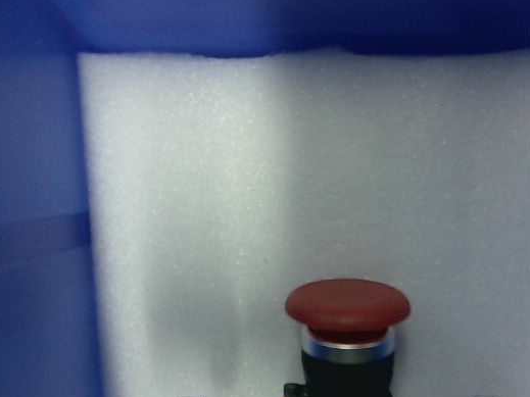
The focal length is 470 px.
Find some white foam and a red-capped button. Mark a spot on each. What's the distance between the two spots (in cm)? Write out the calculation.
White foam: pixel (250, 179), depth ≈ 16.4 cm
Red-capped button: pixel (341, 306), depth ≈ 13.5 cm
Difference across the image ≈ 5.0 cm
Depth difference = 16.4 - 13.5 = 2.9 cm
Total distance = √(difference across the image² + depth difference²) = √(5.0² + 2.9²) = 5.8 cm
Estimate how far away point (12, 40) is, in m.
0.127
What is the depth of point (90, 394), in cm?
16.5
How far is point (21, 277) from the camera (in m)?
0.130
